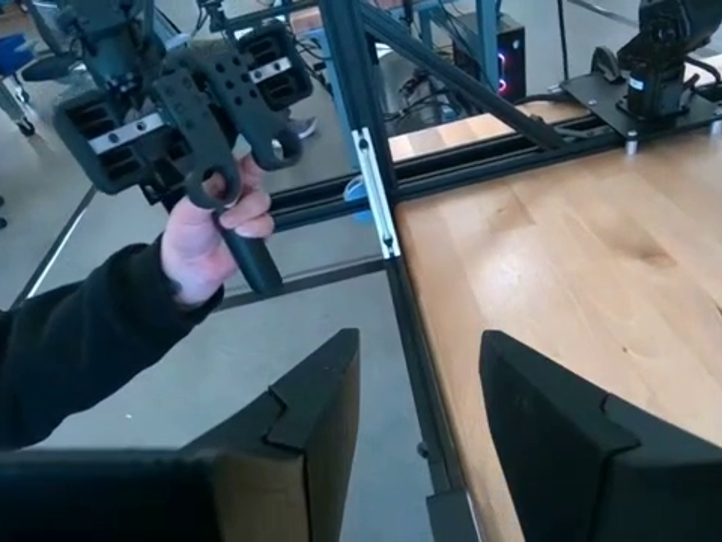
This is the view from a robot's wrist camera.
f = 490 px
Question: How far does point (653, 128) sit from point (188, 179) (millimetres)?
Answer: The estimated distance from point (653, 128) to point (188, 179) is 560 mm.

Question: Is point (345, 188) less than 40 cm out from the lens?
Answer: No

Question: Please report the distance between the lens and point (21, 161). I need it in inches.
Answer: Point (21, 161) appears at a camera distance of 148.8 in.

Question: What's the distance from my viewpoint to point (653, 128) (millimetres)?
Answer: The estimated depth of point (653, 128) from the camera is 576 mm.

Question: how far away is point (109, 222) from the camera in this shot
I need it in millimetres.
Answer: Point (109, 222) lies at roughly 2698 mm from the camera.

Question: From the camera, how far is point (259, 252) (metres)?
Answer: The camera is separated from point (259, 252) by 0.319 m.

